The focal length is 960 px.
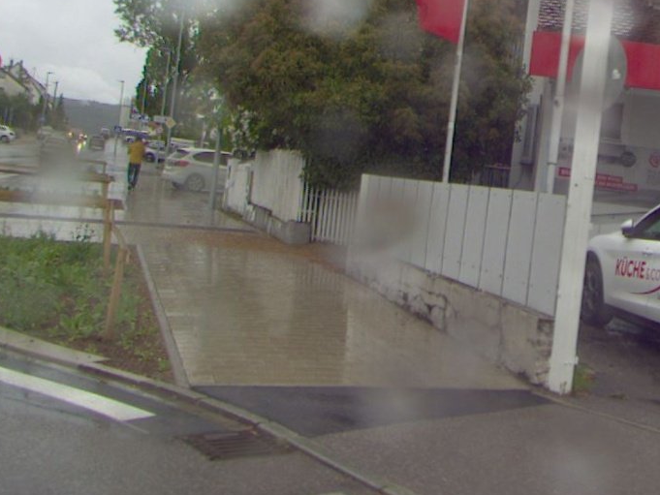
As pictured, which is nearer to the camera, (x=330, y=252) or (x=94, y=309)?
(x=94, y=309)

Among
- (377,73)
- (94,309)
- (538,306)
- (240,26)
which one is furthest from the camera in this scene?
(240,26)

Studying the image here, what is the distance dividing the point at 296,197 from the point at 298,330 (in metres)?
8.53

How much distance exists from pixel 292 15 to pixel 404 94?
2.36 m

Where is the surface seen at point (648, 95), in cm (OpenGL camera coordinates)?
(464, 214, -1336)

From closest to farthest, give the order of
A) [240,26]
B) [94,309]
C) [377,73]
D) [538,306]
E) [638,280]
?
[538,306] → [94,309] → [638,280] → [377,73] → [240,26]

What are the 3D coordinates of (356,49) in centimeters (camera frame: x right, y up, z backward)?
(44, 308, -1556)

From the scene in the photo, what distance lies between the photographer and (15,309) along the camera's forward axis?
8.33 metres

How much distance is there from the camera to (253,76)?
52.6ft

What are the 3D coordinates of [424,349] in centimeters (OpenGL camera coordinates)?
(84, -87, -852)

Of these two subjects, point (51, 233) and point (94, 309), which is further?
point (51, 233)

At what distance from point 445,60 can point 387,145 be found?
1.75 m

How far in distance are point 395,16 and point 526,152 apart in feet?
20.2

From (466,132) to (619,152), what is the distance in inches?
105

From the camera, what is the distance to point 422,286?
33.0ft

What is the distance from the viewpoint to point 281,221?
1856 centimetres

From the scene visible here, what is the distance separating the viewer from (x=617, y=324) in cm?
1145

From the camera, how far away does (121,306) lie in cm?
849

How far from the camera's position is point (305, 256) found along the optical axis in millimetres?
15633

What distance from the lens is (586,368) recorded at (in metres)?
7.89

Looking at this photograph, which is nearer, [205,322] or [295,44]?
[205,322]

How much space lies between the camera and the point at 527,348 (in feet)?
24.5

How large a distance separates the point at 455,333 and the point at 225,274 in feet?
13.9
